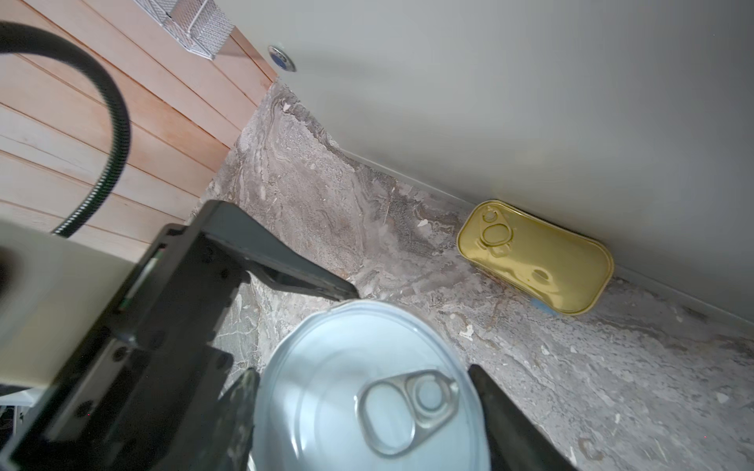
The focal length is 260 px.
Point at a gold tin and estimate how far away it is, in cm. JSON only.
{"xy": [538, 257], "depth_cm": 20.2}
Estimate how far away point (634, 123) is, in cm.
10.0
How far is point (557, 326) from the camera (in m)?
0.221
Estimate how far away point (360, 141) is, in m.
0.305
